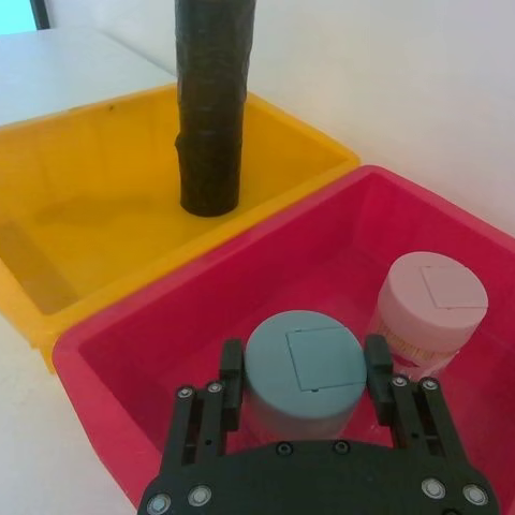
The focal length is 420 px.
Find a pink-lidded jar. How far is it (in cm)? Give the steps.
Pixel: (432, 303)
Edges: (382, 287), (466, 343)
Apparent size = sqrt((466 - 382)^2 + (343 - 287)^2) = 101 px
True size: about 4.6 cm
Depth = focal length * true size / apparent size = 420 * 4.6 / 101 = 19.1 cm
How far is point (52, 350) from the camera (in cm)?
17.0
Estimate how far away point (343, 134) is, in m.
0.371
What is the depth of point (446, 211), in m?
0.270
